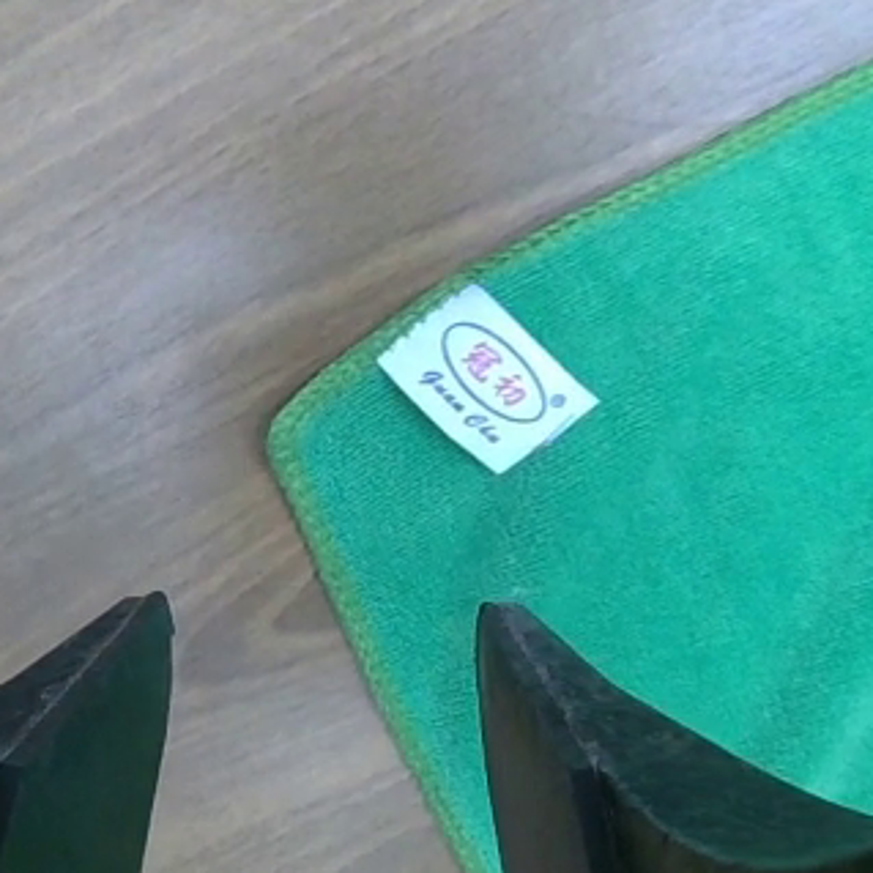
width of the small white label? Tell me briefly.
Best guess: 1.4 inches.
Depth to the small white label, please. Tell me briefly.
Estimated at 8.2 inches.
